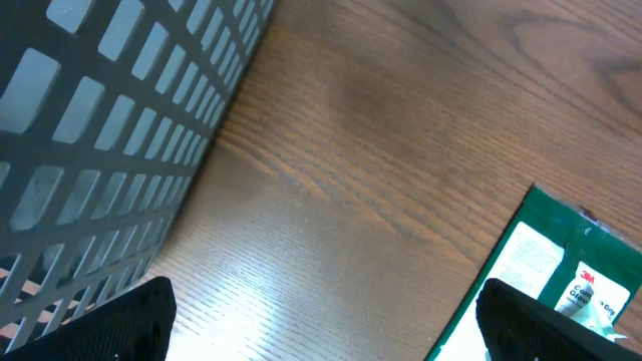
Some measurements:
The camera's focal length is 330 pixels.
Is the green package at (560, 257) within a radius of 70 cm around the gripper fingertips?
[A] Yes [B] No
[A] Yes
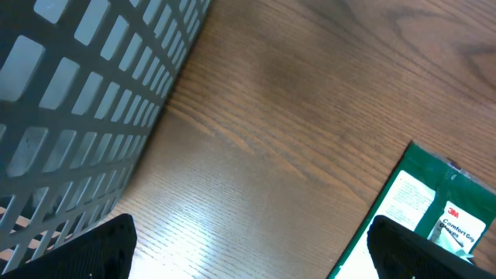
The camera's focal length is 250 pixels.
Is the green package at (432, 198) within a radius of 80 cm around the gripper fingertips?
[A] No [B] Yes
[B] Yes
